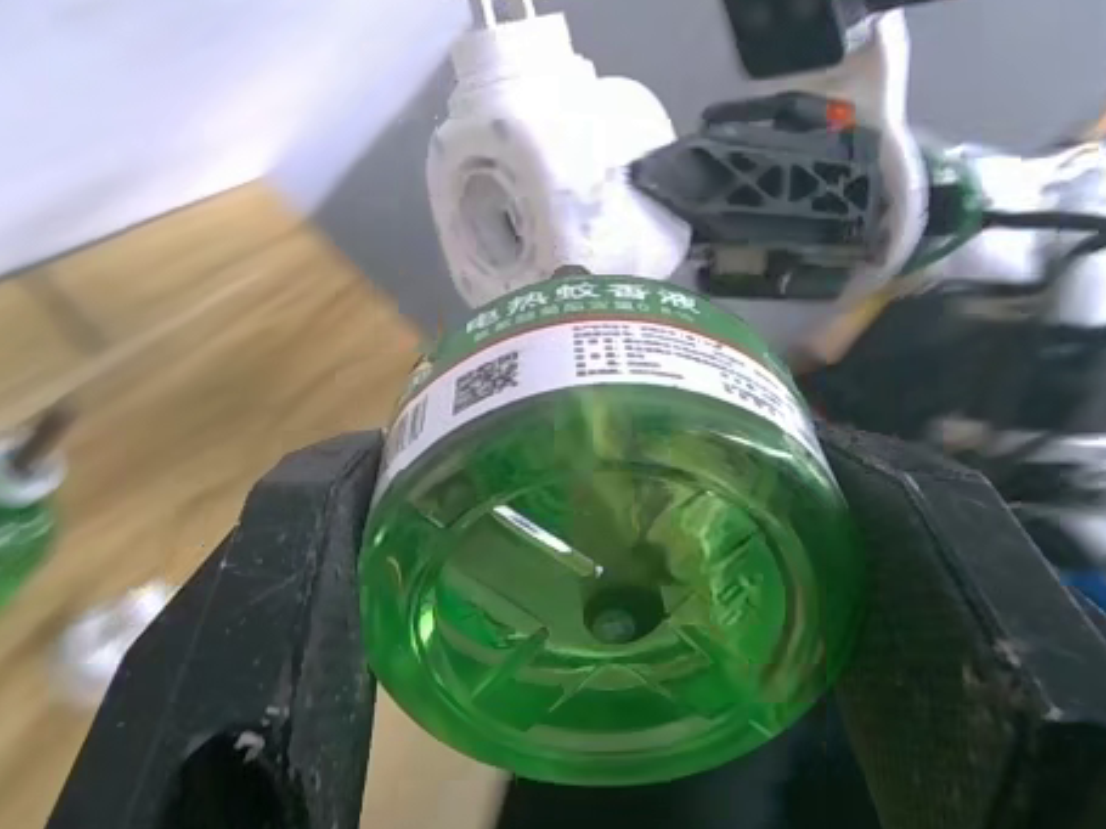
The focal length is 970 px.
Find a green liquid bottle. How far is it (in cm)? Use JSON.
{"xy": [608, 562], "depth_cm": 8.1}
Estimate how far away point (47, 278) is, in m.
0.410
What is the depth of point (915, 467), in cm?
8.0
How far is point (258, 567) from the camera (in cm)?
7.1
